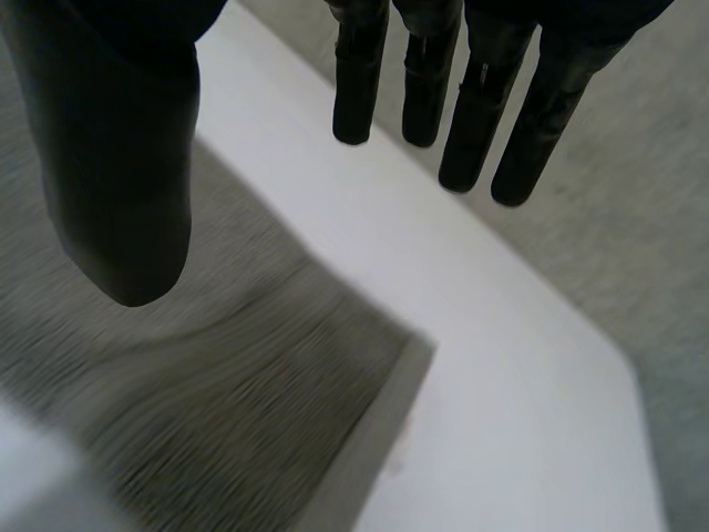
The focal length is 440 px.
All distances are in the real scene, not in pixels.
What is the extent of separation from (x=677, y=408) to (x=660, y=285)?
0.183m

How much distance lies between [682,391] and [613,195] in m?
0.290

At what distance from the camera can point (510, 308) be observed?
0.480 m

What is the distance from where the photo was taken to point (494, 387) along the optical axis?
0.343 meters

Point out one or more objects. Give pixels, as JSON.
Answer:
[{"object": "towel", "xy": [223, 378]}]

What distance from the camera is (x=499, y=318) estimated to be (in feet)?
1.455

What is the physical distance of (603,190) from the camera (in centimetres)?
56.9

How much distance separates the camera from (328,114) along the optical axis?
0.600 m

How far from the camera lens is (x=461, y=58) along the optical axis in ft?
1.977

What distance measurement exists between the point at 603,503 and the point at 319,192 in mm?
353

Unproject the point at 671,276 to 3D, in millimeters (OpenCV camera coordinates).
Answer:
(417, 18, 562)

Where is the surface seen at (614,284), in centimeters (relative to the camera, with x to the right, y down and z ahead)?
(36.2, 3.0, 59.6)

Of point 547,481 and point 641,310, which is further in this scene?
point 641,310

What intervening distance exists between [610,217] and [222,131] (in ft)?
1.635

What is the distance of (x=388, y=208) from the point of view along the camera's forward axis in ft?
1.641

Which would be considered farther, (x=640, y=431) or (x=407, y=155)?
(x=407, y=155)

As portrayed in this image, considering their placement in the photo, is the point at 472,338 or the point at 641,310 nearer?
the point at 472,338

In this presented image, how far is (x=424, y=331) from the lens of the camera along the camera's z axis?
0.343 m
